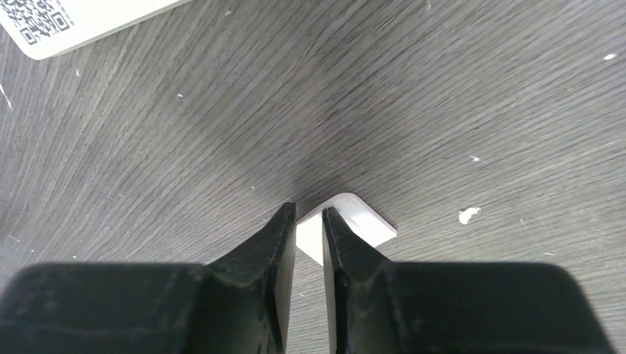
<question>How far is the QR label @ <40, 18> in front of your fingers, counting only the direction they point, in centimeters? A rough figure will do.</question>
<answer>3 centimeters in the pointing direction.</answer>
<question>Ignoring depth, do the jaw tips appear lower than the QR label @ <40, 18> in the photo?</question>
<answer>Yes.</answer>
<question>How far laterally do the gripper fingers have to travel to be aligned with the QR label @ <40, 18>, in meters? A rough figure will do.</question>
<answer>Looks like 0.09 meters left.</answer>
